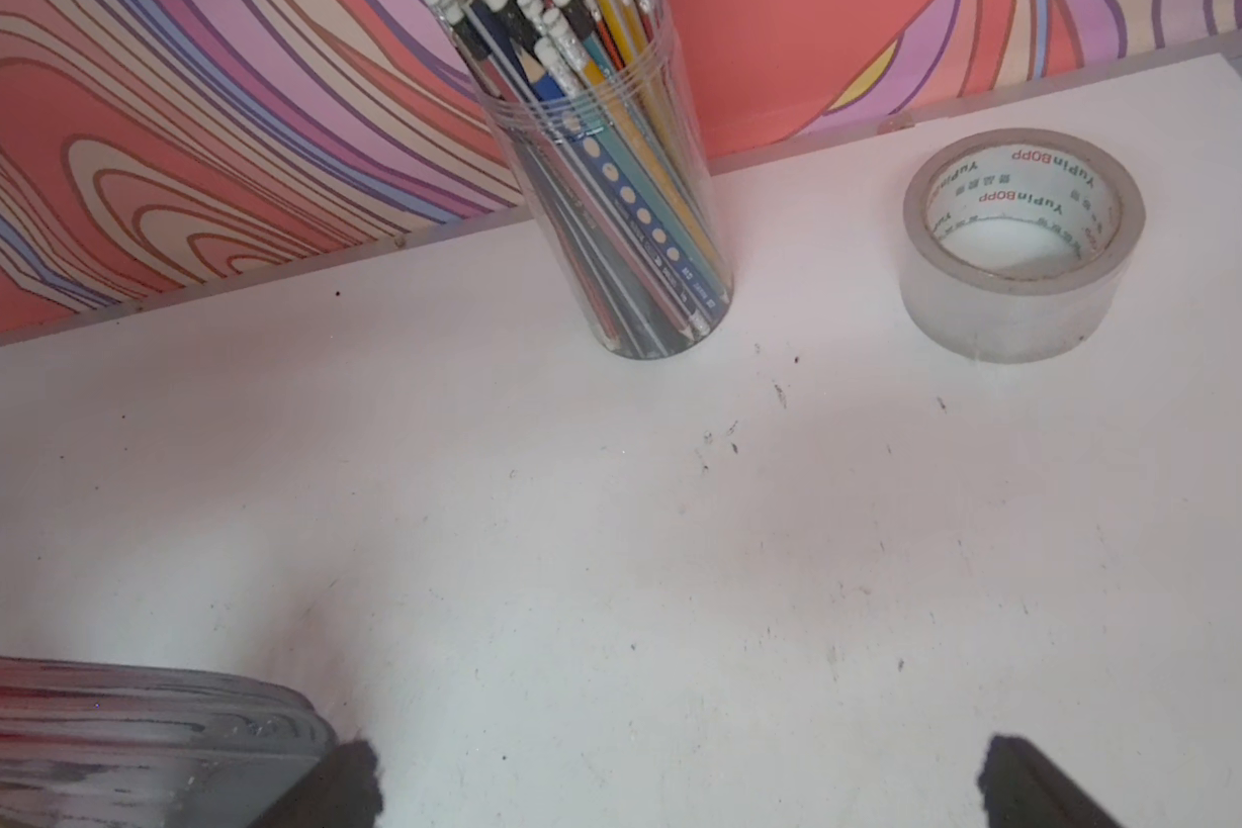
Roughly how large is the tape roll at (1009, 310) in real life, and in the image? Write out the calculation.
Physical span ≈ 10.9 cm
Opposite edges: (1016, 364), (1028, 128)
Apparent span = √((1028 − 1016)² + (364 − 128)²) = 236 px
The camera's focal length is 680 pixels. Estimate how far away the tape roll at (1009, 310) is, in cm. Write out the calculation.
Distance = focal length × physical span / apparent span = 680 × 10.9 / 236 = 31.4 cm
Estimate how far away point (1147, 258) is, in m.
0.33
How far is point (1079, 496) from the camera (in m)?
0.28
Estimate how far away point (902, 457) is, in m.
0.31
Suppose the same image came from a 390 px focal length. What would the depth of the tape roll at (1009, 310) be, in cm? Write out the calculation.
Distance = focal length × physical span / apparent span = 390 × 10.9 / 236 = 18.0 cm
